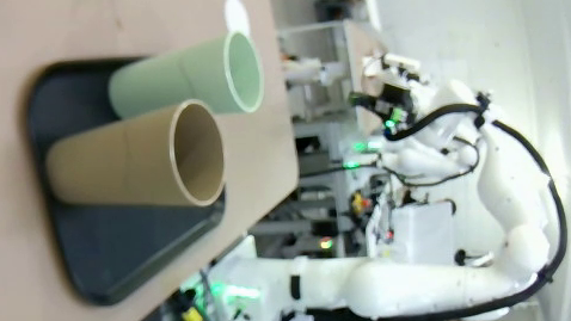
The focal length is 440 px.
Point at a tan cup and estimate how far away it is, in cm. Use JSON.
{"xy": [160, 156], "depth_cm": 31.4}
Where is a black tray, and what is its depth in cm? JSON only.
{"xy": [115, 246], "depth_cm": 48.0}
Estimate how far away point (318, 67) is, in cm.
205.5
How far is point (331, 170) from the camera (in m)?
2.15
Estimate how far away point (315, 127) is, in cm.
225.2
